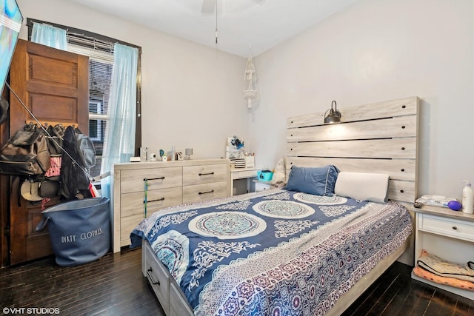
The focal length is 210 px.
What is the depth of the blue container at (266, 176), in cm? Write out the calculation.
Edges: (257, 174), (273, 174)
Physical size ≈ 26.7 cm
Size in pixels = 273 − 257 = 16 px
Distance from the camera = focal length × physical size / size in pixels = 210 × 26.7 / 16 = 350.4 cm
